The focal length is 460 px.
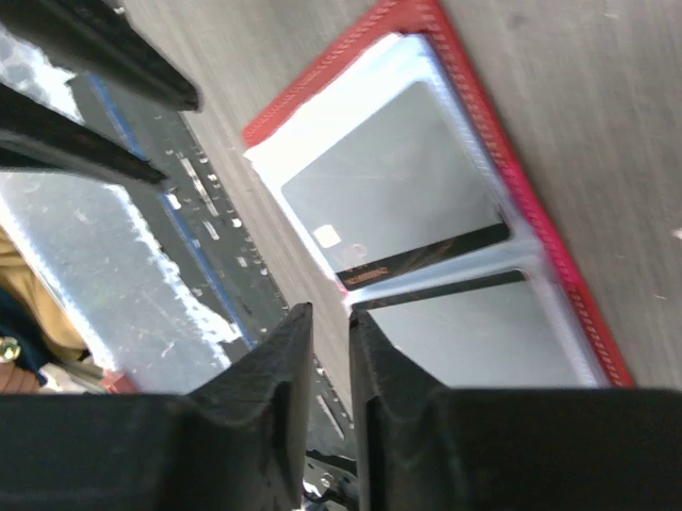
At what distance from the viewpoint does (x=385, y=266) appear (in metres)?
0.178

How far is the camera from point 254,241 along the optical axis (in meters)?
0.248

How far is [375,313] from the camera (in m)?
0.195

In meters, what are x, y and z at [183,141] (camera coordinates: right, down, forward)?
(-0.082, -0.060, 0.241)

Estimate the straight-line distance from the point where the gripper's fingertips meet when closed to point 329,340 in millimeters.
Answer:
106

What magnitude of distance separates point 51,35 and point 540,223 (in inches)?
5.65

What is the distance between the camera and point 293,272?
0.239 metres

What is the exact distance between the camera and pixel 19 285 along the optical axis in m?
0.874

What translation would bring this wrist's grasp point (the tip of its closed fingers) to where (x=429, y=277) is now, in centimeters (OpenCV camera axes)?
(3.6, -1.2, 1.7)

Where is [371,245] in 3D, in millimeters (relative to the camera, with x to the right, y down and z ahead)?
(12, -4, 177)

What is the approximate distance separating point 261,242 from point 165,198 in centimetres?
8.2

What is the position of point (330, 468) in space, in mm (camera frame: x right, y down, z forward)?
(-7, 149, 319)

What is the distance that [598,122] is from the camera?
11.6 cm

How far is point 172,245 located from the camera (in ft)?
1.008

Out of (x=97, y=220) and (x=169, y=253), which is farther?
(x=97, y=220)

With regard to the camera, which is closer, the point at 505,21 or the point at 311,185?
the point at 505,21

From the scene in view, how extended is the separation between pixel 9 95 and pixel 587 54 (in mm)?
133

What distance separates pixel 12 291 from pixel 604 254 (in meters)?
1.038

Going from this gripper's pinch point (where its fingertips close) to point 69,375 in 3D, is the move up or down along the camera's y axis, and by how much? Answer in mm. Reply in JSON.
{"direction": "down", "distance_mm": 194}

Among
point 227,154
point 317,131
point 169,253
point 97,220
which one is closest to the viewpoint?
point 317,131

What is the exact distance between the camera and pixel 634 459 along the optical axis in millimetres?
31

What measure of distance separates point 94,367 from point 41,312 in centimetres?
19.7

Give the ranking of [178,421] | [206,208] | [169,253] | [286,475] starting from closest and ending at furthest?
1. [178,421]
2. [286,475]
3. [206,208]
4. [169,253]

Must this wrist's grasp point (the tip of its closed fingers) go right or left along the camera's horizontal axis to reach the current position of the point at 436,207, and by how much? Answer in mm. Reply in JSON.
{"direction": "right", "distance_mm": 35}

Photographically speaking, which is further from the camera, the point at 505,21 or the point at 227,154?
the point at 227,154

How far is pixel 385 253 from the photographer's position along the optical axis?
17.4 cm

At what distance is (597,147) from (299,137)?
0.099m
